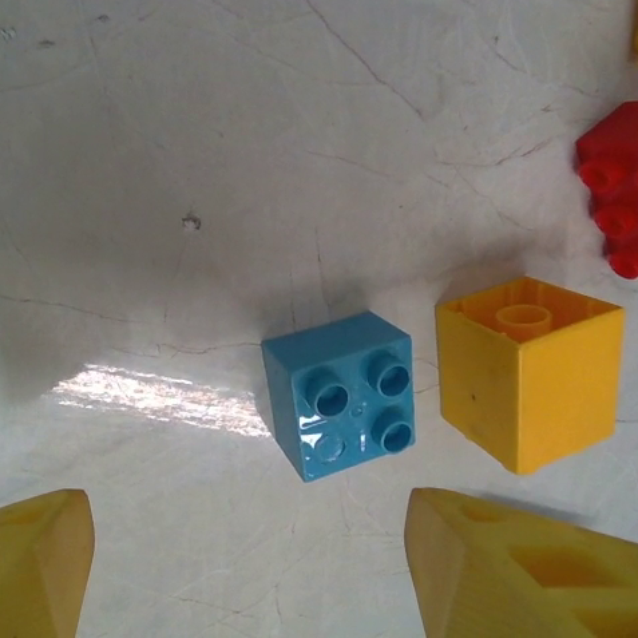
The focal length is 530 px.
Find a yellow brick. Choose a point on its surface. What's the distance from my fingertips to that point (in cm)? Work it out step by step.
Where the fingertips would meet: at (248, 517), depth: about 9.3 cm
Yellow brick: at (528, 371), depth: about 12.3 cm
Forward = object depth - fingertip depth = 12.3 - 9.3 = 3.0 cm
Right of the fingertips: about 6.7 cm
Down from the fingertips: about -2.3 cm
Straight-line distance = sqrt(forward^2 + right^2 + down^2) = sqrt(3.0^2 + 6.7^2 + (-2.3)^2) = 7.7 cm
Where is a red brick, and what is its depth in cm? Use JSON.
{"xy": [633, 203], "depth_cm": 14.0}
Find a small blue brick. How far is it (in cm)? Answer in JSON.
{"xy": [343, 395], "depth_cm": 12.2}
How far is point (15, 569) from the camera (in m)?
0.065
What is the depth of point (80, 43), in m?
0.102
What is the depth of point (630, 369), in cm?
18.2
